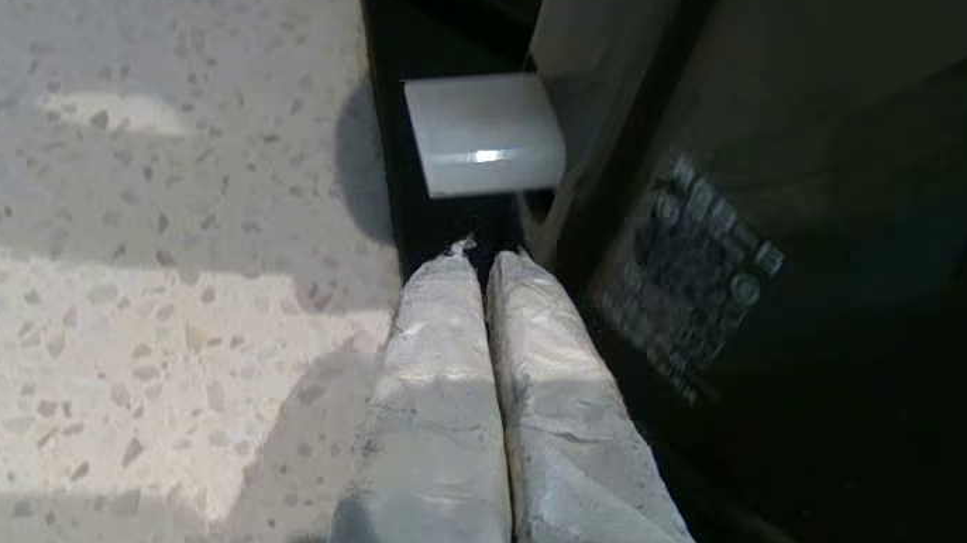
(1) How wide must the gripper open to fit around the white block? In cm, please. Just the number.
Solution: 2.0
